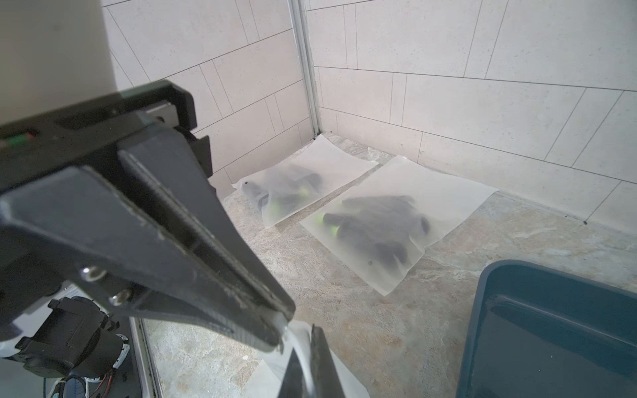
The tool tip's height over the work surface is 29 cm.
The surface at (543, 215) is 0 cm above the work surface.
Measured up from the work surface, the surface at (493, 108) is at 15 cm.
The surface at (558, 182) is 4 cm above the work surface.
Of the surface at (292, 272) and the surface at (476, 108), the surface at (476, 108) is higher.
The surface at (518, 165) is 6 cm above the work surface.
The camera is 39 cm above the work surface.
